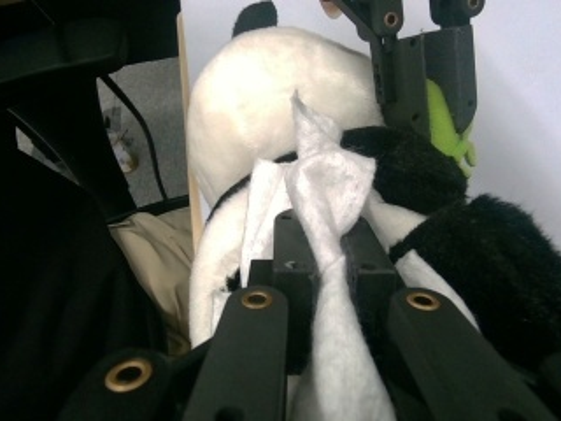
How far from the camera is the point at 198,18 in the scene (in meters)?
0.44

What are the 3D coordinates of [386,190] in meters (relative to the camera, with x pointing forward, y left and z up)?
(0.143, -0.040, 0.008)

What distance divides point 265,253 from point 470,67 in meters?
0.12

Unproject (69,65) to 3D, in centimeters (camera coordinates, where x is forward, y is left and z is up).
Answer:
(37.4, 21.0, 14.4)

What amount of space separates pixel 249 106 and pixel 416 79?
6.8 centimetres

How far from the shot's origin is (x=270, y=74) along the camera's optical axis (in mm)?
163

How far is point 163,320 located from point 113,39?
29.2 cm

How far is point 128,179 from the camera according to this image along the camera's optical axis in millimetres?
1277

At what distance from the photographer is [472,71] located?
15.4 centimetres

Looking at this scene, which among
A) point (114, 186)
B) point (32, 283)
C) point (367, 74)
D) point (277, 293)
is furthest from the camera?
point (114, 186)

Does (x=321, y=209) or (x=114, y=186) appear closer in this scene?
(x=321, y=209)

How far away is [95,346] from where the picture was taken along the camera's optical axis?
30.8 cm

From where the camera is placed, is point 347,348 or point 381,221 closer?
point 347,348

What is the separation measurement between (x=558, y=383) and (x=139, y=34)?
1.40 meters

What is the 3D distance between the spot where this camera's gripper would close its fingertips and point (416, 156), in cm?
5.8

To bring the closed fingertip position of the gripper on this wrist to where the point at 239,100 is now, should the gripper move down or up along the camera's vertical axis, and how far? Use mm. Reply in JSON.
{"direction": "up", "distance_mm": 54}

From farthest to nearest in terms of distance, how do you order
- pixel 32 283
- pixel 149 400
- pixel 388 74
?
pixel 32 283, pixel 388 74, pixel 149 400

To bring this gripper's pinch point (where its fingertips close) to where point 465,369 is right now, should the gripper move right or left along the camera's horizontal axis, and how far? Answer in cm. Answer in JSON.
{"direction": "right", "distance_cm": 1.7}

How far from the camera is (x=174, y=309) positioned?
0.38 metres

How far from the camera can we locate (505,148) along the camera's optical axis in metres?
0.27

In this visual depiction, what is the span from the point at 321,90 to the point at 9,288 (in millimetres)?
275

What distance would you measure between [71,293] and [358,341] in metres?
0.31

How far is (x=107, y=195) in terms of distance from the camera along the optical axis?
56.7 centimetres

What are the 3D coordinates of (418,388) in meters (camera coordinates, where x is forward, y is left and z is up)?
(0.054, -0.020, -0.026)

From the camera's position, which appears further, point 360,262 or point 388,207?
point 388,207

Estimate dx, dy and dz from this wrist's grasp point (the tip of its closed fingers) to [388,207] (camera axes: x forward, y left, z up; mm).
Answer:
(10, -26, 7)

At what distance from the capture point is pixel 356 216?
3.66 inches
